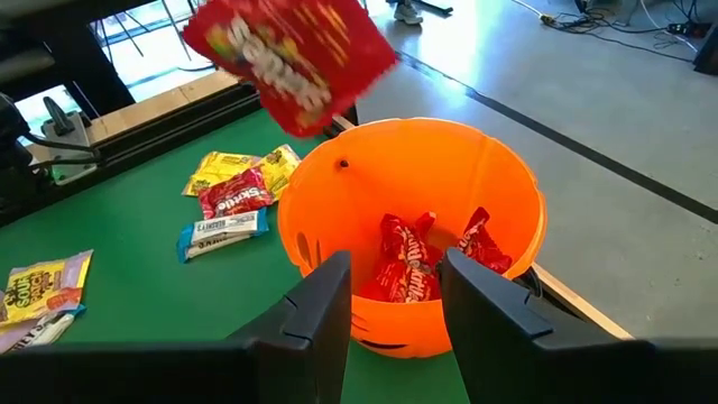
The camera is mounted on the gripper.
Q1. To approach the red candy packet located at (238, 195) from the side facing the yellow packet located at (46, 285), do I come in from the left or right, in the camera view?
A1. left

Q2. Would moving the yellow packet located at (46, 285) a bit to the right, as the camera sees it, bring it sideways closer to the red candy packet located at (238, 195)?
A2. yes

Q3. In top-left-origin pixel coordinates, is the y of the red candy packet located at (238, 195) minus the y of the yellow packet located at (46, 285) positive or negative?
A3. negative

